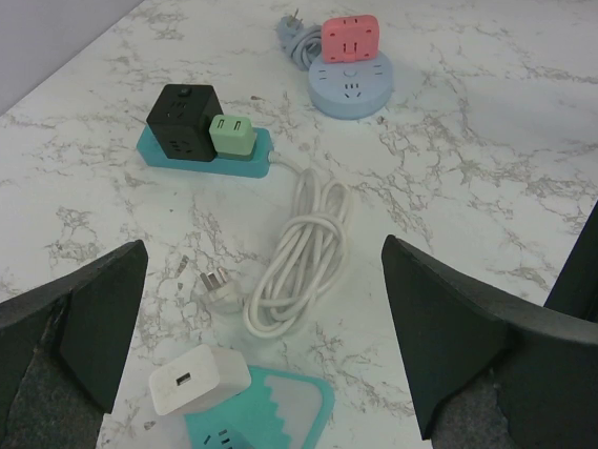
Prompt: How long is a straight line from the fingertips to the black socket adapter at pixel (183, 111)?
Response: 0.302 m

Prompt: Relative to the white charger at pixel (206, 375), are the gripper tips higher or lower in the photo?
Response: higher

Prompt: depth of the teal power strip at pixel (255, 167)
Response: 0.458 m

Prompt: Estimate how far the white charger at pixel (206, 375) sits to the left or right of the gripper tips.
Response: left: 0.041 m

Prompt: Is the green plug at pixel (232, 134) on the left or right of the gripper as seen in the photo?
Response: left

